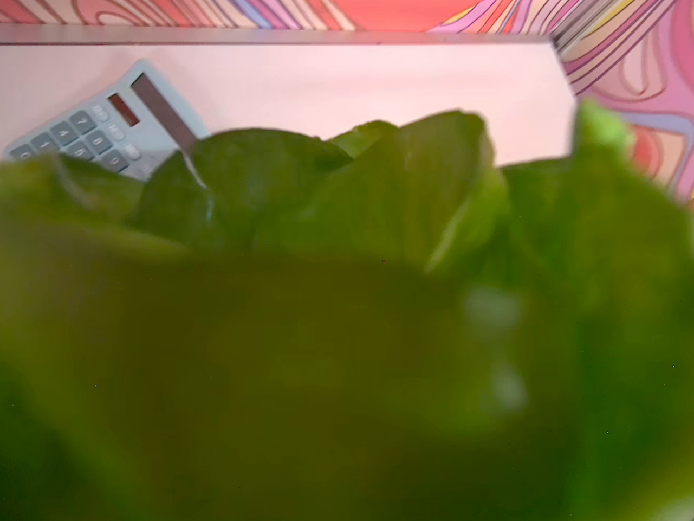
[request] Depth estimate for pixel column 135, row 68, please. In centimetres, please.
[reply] approx. 34.8 cm
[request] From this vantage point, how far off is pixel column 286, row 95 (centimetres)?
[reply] approx. 43.4 cm
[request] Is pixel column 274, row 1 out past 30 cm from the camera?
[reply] yes
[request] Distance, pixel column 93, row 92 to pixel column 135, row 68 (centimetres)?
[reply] approx. 5.7 cm
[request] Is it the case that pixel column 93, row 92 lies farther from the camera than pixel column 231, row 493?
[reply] yes
